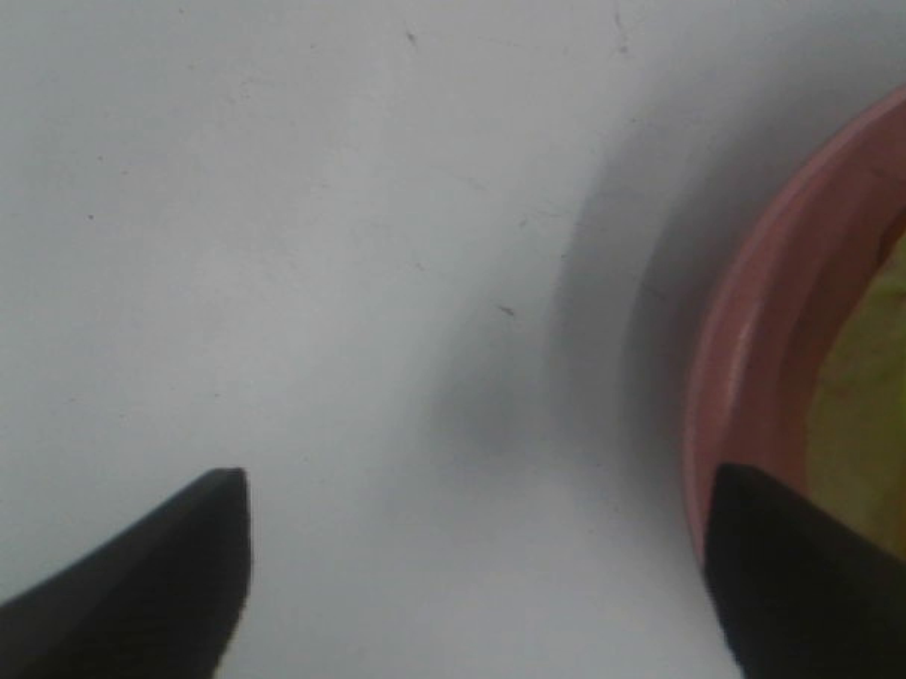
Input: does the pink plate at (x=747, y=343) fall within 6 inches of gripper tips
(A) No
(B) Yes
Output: (B)
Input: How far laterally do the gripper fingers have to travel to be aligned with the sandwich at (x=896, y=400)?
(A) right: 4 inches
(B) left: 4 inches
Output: (A)
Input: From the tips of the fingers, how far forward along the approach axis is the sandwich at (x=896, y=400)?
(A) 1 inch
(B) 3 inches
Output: (B)
